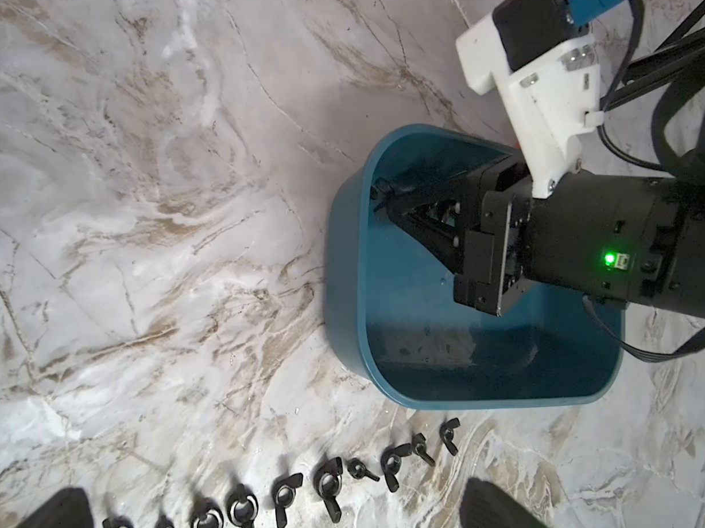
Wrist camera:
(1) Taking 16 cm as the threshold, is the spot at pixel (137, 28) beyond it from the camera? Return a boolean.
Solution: true
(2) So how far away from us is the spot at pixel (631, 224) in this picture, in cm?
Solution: 19.6
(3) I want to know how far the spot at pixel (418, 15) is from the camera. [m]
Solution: 0.354
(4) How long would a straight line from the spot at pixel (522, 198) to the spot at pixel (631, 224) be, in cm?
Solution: 4.3
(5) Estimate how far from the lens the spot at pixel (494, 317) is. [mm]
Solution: 363
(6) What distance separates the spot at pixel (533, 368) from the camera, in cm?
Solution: 37.0
